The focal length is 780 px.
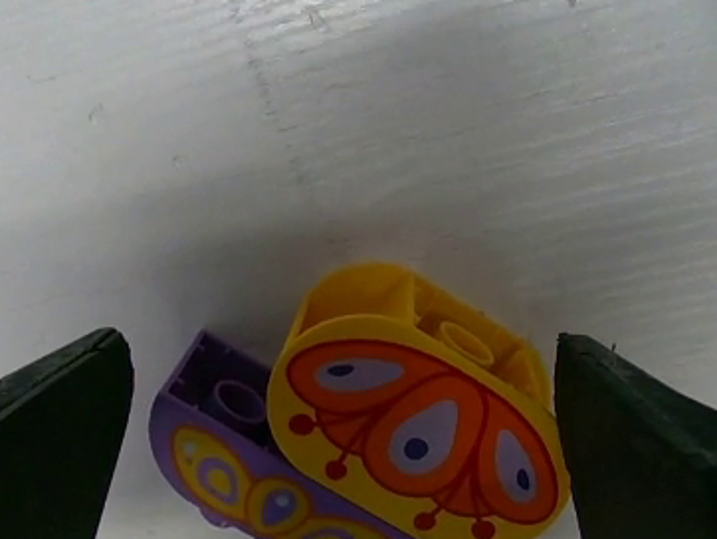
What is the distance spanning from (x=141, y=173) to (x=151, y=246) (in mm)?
17

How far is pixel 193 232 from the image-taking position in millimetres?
172

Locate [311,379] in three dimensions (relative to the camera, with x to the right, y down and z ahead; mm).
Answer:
(-9, 21, 146)

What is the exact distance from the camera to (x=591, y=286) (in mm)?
169

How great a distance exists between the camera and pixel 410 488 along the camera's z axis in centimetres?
15.2

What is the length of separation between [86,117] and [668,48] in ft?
0.40

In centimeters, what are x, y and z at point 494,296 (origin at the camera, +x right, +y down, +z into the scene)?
(3.0, 0.6, 17.2)

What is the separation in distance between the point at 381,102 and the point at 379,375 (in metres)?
0.06

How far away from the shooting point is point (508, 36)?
0.15 meters

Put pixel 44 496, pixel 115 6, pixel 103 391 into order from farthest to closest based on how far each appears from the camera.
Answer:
pixel 115 6 → pixel 103 391 → pixel 44 496

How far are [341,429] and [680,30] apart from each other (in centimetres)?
10.2

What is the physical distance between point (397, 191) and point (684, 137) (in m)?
0.06

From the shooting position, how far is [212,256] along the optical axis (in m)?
0.17

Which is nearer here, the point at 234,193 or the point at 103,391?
the point at 103,391

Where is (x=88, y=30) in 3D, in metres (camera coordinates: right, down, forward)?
(-0.056, -0.049, 0.160)

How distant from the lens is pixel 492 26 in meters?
0.15

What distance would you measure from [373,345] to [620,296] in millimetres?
61

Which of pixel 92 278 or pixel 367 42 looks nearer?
pixel 367 42

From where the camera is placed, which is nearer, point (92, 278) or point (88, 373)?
point (88, 373)

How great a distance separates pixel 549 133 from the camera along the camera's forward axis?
159 millimetres

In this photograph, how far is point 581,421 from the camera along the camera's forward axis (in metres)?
0.13

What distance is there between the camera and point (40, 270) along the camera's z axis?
0.585 feet

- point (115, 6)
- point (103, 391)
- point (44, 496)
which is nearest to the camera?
point (44, 496)
